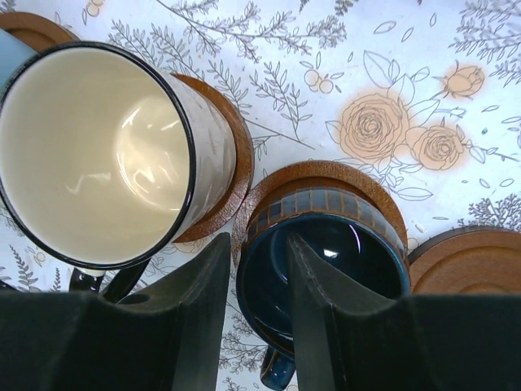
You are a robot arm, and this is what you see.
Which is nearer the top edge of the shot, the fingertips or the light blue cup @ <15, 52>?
The light blue cup @ <15, 52>.
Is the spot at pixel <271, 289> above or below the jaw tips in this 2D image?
Below.
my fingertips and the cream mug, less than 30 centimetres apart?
Yes.
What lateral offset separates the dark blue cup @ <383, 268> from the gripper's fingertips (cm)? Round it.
6 to the right
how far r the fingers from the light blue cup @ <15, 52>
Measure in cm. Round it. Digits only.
17
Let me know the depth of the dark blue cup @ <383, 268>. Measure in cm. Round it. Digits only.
17
